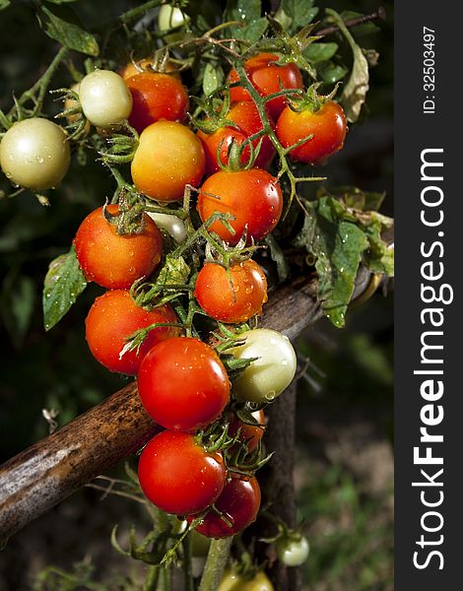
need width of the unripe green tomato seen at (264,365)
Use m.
0.027
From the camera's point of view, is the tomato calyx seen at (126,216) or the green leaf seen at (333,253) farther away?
green leaf
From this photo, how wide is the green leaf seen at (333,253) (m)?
0.030
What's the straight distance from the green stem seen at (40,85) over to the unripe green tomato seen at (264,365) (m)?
0.165
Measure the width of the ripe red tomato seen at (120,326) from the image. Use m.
0.035
